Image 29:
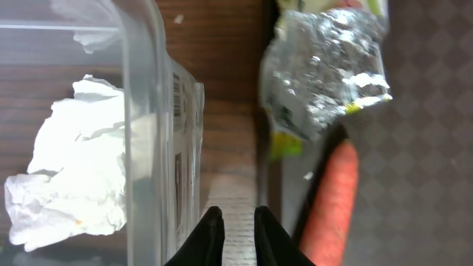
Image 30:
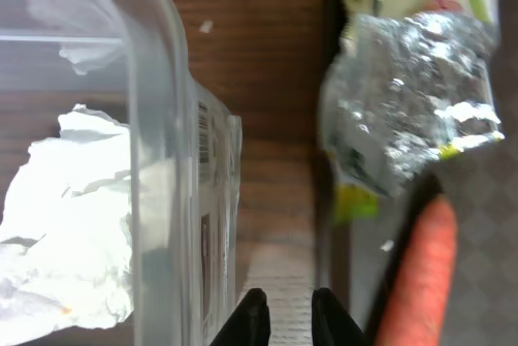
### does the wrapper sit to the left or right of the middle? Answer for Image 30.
Right

